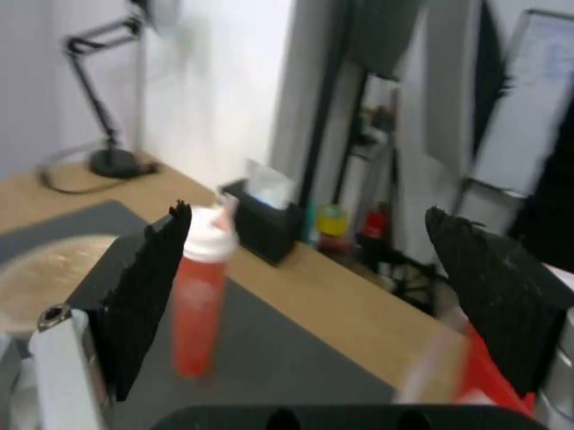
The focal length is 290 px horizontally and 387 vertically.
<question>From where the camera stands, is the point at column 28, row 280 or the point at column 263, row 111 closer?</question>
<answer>point at column 28, row 280</answer>
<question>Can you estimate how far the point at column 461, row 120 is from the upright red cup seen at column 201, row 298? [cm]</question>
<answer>129.1</answer>
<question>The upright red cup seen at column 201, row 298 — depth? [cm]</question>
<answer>38.9</answer>
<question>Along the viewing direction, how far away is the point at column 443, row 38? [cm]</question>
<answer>136.2</answer>
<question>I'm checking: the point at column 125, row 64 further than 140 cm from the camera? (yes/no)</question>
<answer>No.</answer>
